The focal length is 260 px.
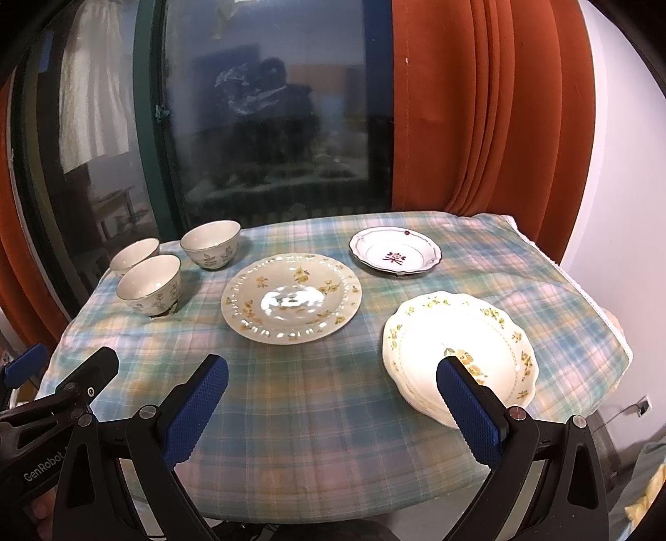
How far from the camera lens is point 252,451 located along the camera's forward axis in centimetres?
21.3

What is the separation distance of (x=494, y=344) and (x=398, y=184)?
494 mm

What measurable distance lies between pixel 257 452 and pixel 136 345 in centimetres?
26.3

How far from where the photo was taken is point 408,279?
438 millimetres

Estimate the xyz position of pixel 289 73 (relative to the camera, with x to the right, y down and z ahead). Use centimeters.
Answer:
(-11.4, -59.2, 53.2)

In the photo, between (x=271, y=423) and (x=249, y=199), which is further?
(x=249, y=199)

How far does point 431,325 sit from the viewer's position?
332 mm

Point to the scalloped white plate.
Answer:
(460, 352)

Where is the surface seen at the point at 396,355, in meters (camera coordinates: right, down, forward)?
(0.078, 0.082, 0.286)

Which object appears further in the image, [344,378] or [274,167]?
[274,167]

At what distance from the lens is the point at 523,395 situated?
0.21 metres

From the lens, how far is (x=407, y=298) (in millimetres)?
401

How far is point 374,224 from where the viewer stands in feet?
1.98

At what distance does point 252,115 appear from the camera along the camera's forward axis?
593 millimetres

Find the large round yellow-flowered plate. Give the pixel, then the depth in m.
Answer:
[291, 298], 0.396 m

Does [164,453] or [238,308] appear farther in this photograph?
[238,308]

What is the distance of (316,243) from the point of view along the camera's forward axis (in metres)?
0.55

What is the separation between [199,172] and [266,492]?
2.639 ft

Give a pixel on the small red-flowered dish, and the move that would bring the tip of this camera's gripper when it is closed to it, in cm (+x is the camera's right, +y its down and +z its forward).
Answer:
(396, 251), offset (13.1, -10.5, 37.5)

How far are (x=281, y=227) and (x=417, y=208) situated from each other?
37.8cm
